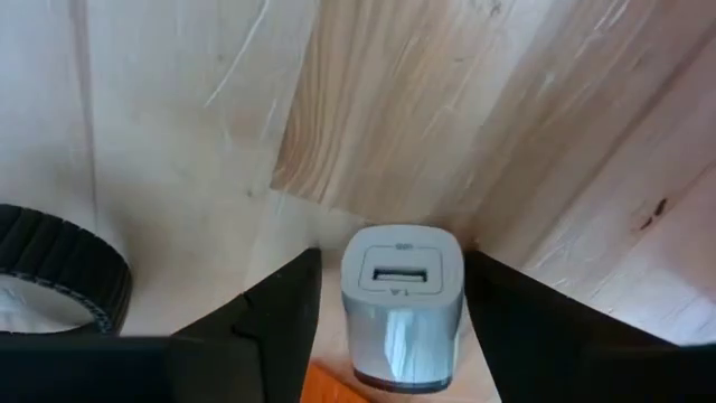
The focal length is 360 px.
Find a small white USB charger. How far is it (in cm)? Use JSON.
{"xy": [399, 302], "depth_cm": 8.0}
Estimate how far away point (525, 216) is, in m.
0.095
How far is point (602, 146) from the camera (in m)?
0.084
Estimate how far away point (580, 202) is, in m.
0.093
